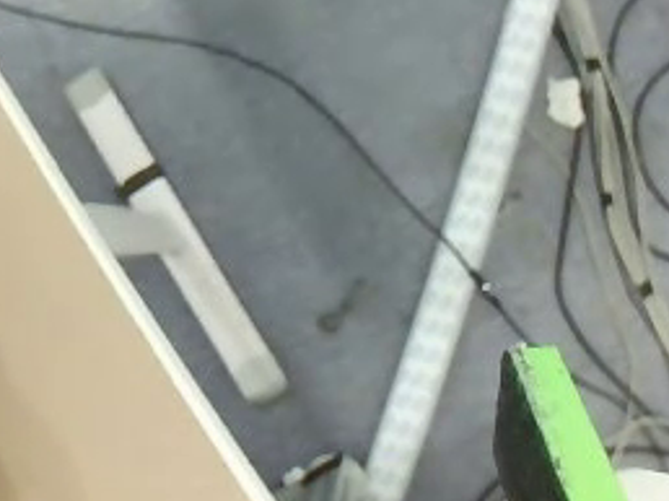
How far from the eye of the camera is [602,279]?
1.275 meters

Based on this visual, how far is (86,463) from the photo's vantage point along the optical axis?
0.410 metres

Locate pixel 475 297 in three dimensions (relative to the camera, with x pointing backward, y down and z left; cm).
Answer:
(-127.9, 6.4, -19.2)

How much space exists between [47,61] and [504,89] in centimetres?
64.4

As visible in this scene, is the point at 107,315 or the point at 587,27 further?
the point at 587,27

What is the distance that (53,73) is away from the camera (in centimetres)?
129.9

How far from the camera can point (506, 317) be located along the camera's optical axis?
4.207ft

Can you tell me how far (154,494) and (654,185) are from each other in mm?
1026

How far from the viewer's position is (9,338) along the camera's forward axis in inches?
16.16

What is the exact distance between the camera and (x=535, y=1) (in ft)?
4.067

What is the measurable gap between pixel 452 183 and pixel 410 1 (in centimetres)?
25.7

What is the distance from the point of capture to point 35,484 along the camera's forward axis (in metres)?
0.412

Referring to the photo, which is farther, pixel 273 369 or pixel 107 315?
pixel 273 369

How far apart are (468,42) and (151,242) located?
507mm

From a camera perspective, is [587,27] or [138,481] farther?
[587,27]

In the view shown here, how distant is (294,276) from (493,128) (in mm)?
335

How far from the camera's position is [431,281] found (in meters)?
1.260

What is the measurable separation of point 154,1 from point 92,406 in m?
0.989

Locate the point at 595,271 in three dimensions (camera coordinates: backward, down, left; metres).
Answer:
(-1.276, 0.032, -0.360)

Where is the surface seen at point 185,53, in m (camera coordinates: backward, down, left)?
(-1.290, -0.274, 0.206)

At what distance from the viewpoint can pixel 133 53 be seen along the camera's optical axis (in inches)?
50.92
